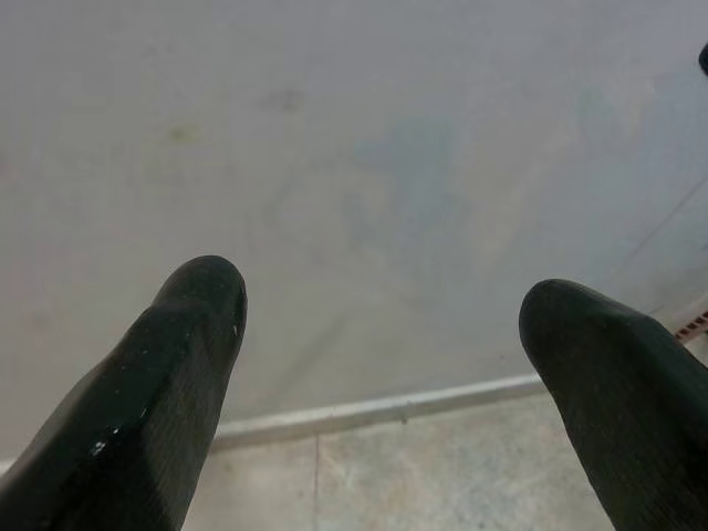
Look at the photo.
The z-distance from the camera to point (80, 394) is 5.9 centimeters.
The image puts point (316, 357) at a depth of 60.8 centimeters.
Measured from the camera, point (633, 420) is 6.7 centimeters away.
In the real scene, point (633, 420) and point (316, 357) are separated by 55.8 centimeters, point to point.
